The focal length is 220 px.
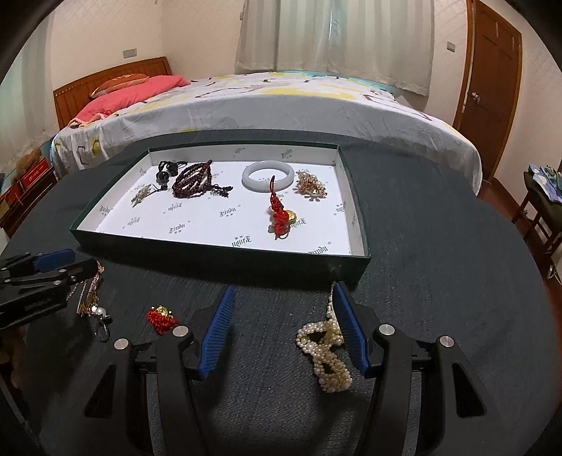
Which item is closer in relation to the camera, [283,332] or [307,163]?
[283,332]

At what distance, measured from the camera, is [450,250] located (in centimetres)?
19.4

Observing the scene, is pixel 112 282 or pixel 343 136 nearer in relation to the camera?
pixel 112 282

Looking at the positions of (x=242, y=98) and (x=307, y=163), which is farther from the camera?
(x=242, y=98)

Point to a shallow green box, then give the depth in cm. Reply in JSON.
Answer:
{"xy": [217, 252], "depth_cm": 15.1}

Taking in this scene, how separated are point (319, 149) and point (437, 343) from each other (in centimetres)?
28.5

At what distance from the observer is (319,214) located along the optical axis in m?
0.226

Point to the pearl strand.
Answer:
[326, 354]

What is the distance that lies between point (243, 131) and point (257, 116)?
5.8 cm

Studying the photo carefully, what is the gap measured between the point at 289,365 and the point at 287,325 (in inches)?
1.18

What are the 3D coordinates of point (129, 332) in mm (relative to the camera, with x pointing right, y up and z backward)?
(-125, -79, -128)

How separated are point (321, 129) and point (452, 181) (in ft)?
1.044

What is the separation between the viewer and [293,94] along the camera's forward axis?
44.0cm

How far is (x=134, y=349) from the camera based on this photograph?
0.061m

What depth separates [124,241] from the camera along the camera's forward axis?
156 millimetres

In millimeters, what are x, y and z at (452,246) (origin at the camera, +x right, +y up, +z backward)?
(201, -14, -199)

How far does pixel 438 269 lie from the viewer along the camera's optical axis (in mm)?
176

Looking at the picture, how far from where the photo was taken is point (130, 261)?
0.176 m

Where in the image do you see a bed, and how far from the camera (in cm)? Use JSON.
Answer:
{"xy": [315, 100], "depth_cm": 42.6}

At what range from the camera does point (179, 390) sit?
4.6 cm
